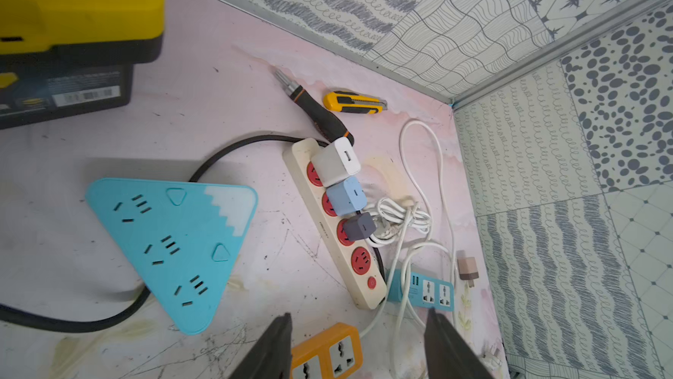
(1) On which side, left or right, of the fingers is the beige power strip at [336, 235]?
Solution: That's left.
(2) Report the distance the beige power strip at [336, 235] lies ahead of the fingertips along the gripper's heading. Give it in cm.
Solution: About 22.8 centimeters.
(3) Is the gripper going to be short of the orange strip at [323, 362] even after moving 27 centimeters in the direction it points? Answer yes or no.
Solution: No
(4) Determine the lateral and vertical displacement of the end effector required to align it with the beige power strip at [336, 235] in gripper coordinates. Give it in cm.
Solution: Shift 3.2 centimeters left and 13.2 centimeters down.
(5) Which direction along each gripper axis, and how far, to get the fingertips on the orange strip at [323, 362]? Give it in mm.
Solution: It's 43 millimeters left, 224 millimeters down and 120 millimeters forward.
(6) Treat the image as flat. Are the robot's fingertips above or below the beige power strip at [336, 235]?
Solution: In the image, the robot's fingertips are below the beige power strip at [336, 235].
